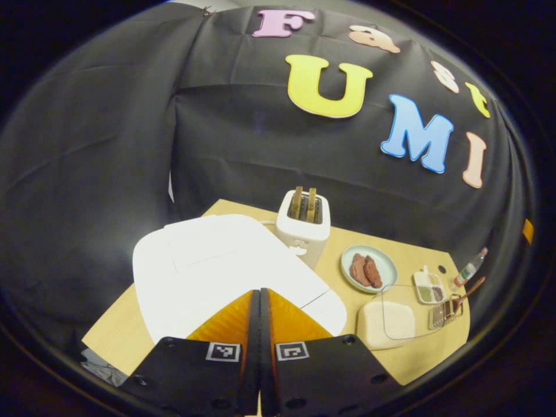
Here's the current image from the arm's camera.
The spot at pixel <357, 328> is it farther from camera than the spot at pixel <208, 148>? Answer yes or no.
Answer:
No.
what depth is the toaster at pixel <303, 225> at
A rough figure will do. Spell it out.
Answer:
Four hundred forty-eight millimetres.
I want to know how far the spot at pixel <319, 163> is from the camera. A rough figure will do. Spell it out.
Answer:
Seven hundred forty-eight millimetres.
Can you tell how far the spot at pixel <346, 242> is from the camera? A rough figure will do. Spell it out.
Answer:
Six hundred seventy-three millimetres.
Tell me the distance from the viewpoint to the spot at pixel <102, 202>. A rough figure will do. Spell it out.
Answer:
Four hundred ninety-nine millimetres.
I'd like to know how much farther the spot at pixel <378, 196> is than the spot at pixel <292, 201> from where the camera is. A rough figure will do. Spell it out.
Answer:
Two hundred thirty-four millimetres.
how far away is the spot at pixel <319, 163> from the toaster at pixel <303, 225>
A rough figure will do. Spell it out.
Answer:
Four hundred sixteen millimetres.
